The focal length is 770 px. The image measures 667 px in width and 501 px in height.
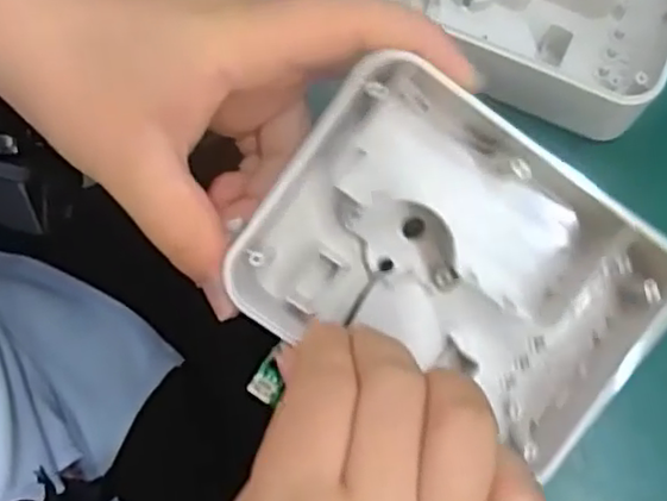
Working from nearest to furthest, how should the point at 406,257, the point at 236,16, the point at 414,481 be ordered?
the point at 414,481, the point at 236,16, the point at 406,257

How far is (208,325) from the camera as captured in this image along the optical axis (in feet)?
1.463

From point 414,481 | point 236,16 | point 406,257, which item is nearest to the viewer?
point 414,481

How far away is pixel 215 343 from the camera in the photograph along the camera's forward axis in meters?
0.442

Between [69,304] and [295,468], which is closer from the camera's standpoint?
[295,468]

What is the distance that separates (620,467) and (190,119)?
0.660ft

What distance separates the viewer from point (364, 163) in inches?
10.90

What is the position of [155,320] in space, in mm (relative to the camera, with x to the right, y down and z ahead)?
(-101, 41, 448)

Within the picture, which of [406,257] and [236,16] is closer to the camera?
[236,16]

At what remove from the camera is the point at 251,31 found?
9.52 inches

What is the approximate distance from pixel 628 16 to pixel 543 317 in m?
0.136

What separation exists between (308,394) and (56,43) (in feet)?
0.451

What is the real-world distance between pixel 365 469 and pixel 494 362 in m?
0.103

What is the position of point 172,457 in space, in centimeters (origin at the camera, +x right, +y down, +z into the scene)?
(-8.4, 11.0, 41.0)

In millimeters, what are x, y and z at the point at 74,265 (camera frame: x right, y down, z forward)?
(-148, 9, 454)

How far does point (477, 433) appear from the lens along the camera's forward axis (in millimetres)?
199

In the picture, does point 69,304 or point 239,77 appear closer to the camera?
point 239,77

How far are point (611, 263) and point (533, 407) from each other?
6.0 cm

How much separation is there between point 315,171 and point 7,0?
112mm

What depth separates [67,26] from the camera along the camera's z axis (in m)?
0.252

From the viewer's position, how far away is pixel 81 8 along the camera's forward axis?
0.834ft

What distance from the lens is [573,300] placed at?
276 millimetres

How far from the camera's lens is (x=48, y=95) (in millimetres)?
257
